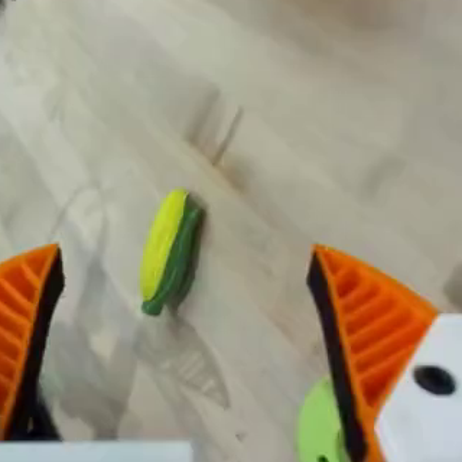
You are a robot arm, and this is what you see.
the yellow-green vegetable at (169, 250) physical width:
1.5 in
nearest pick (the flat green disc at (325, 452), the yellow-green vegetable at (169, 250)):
the flat green disc
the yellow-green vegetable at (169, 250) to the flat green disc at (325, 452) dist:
6.4 in
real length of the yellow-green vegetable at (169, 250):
3.7 in
